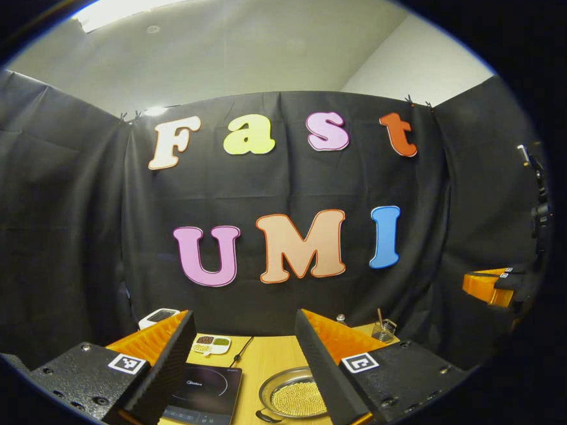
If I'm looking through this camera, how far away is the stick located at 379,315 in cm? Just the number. 69.2
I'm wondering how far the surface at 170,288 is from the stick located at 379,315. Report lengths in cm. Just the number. 93.0
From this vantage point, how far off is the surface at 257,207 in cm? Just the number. 79.4
